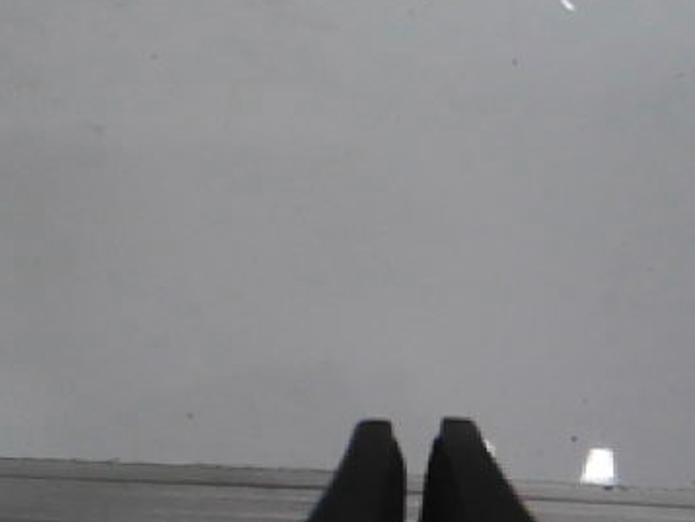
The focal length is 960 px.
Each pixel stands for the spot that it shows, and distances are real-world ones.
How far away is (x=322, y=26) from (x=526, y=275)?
0.07 meters

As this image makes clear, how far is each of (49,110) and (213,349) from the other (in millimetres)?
58

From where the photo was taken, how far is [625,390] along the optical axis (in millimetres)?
186

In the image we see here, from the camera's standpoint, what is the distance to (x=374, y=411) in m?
0.19

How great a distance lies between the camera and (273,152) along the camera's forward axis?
7.65 inches

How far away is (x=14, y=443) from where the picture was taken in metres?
0.19

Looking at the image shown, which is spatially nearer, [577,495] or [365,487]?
[365,487]

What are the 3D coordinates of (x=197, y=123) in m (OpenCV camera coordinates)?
(-0.030, -0.028, 0.196)

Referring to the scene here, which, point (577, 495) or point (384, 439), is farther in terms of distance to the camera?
point (577, 495)

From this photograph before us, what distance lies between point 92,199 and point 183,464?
2.17 inches

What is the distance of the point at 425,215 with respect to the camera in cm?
19.2

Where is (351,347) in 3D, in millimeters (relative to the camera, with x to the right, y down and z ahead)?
(1, 17, 189)

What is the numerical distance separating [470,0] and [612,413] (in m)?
0.09

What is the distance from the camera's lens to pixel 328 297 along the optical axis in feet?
0.62

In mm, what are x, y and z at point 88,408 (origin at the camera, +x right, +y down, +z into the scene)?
(-49, 28, 188)

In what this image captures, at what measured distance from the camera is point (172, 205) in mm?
193

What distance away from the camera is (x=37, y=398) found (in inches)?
7.42

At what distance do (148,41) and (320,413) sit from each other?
0.08m

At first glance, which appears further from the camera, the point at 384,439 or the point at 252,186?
the point at 252,186

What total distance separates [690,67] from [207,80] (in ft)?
0.33

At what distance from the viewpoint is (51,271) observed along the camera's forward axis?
192mm
